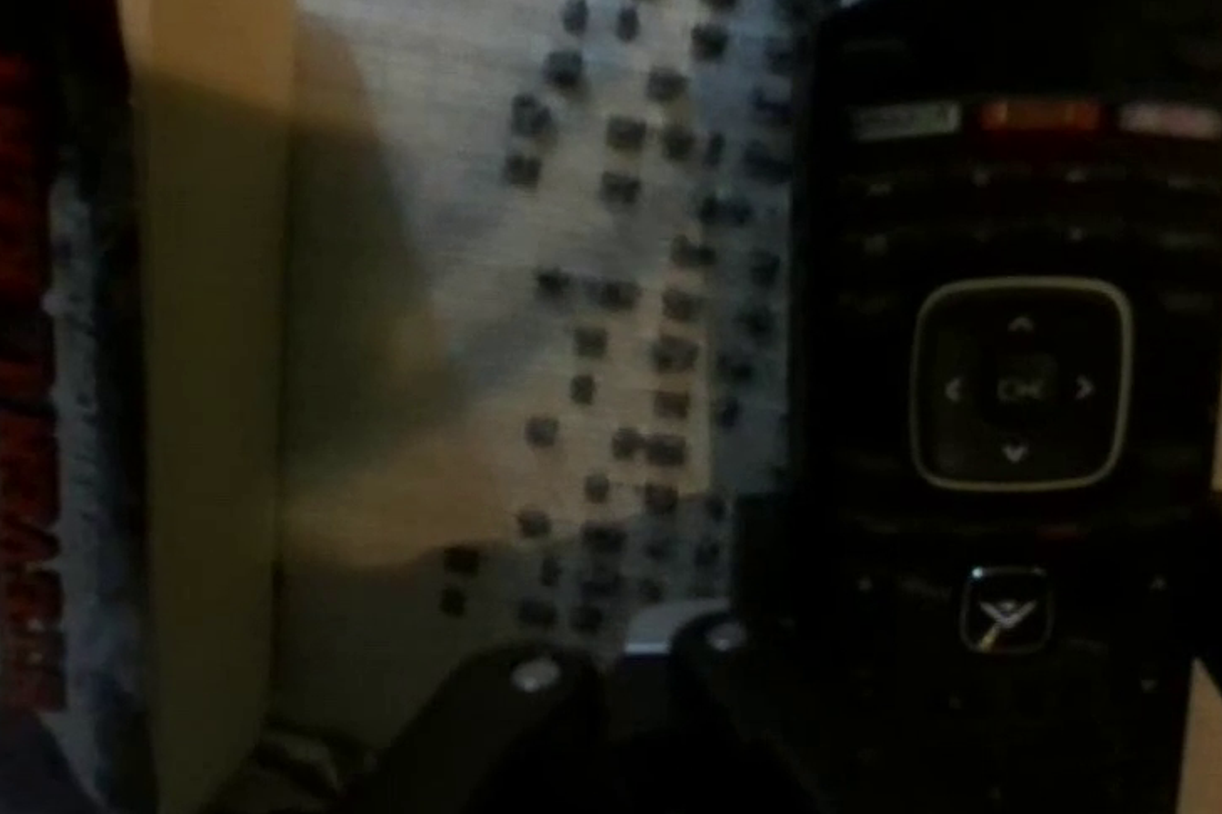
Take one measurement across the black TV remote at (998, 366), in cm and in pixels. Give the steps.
Real size ≈ 5.2 cm
Endpoints: (792, 351), (1219, 383)
Size in the image = sqrt((1219 - 792)^2 + (383 - 351)^2) = 428 px
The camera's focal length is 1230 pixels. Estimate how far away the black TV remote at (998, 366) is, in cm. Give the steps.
Depth = focal length * real size / size in the image = 1230 * 5.2 / 428 = 14.9 cm
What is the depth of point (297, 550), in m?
0.166
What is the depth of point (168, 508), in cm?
13.7
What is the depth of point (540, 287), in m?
0.160
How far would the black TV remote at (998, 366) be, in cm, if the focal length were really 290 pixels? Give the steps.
Depth = focal length * real size / size in the image = 290 * 5.2 / 428 = 3.5 cm
